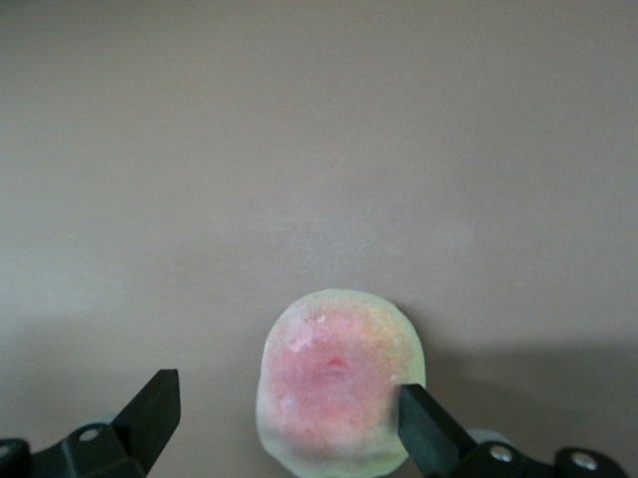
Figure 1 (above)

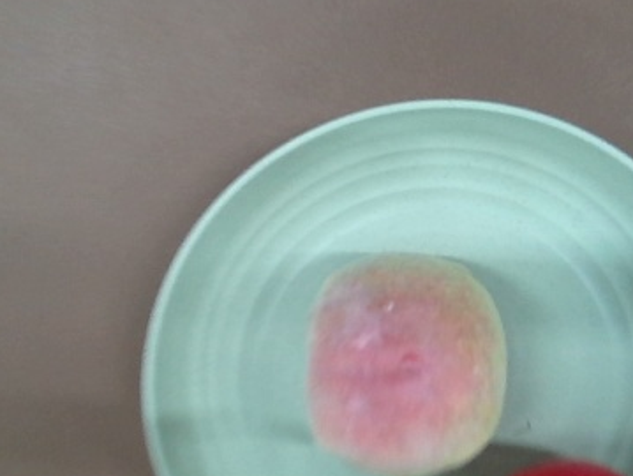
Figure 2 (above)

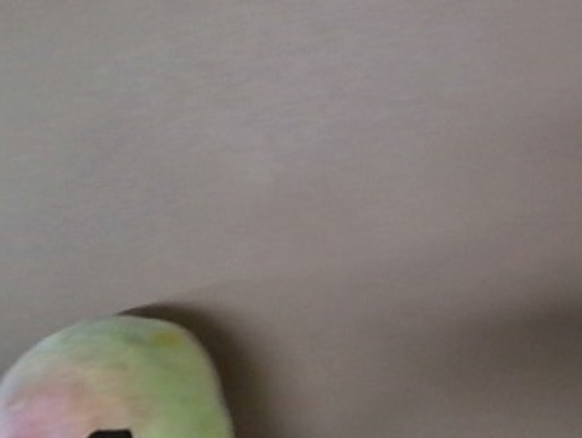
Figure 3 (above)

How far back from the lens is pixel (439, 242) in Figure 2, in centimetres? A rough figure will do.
roughly 27 cm
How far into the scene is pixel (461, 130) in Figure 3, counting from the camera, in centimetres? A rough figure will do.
roughly 25 cm
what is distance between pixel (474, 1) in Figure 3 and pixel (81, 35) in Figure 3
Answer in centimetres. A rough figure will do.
roughly 14 cm
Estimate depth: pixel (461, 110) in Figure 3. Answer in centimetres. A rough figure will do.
roughly 25 cm
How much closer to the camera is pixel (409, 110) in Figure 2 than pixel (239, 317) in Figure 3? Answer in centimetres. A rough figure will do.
4 cm
